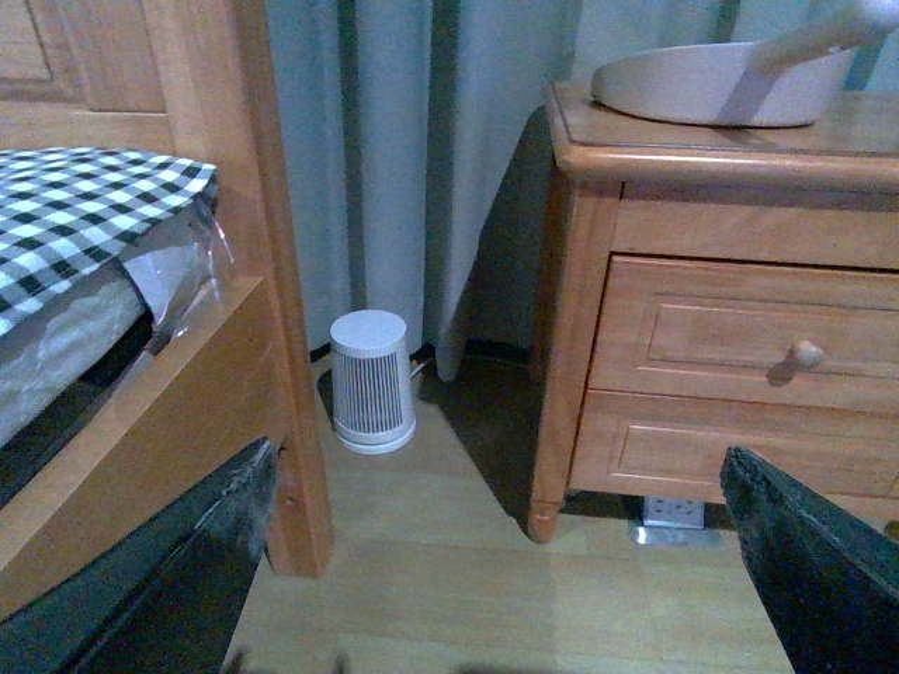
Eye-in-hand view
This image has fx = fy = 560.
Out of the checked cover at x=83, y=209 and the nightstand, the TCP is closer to the checked cover.
